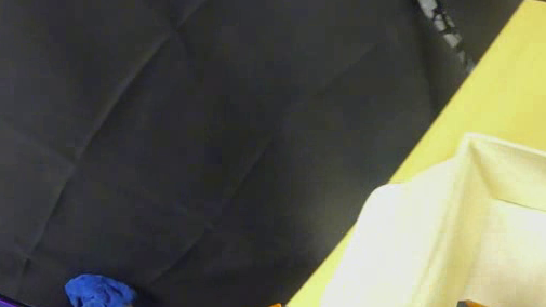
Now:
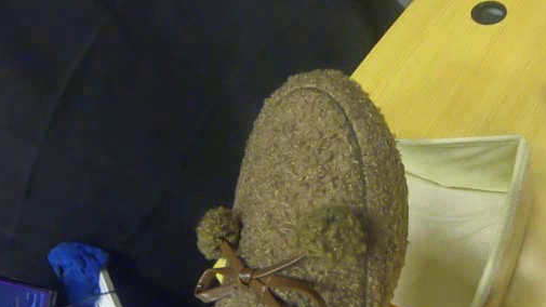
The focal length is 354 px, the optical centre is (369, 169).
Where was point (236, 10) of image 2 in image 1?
[305, 41]
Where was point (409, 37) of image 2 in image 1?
[496, 79]
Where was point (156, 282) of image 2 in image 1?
out of view
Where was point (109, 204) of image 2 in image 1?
[145, 237]
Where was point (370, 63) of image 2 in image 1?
[459, 99]
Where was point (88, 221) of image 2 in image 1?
[118, 253]
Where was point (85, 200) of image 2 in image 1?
[119, 230]
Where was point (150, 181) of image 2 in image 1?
[195, 215]
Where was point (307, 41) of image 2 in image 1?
[369, 81]
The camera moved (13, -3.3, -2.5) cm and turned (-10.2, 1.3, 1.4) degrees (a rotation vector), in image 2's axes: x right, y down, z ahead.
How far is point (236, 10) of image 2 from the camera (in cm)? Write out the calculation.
Match in image 1: (305, 41)
Lens distortion: too large to triangulate
Depth ≈ 67.0 cm
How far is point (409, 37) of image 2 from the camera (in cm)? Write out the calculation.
Match in image 1: (496, 79)
Lens distortion: too large to triangulate
Depth ≈ 53.3 cm
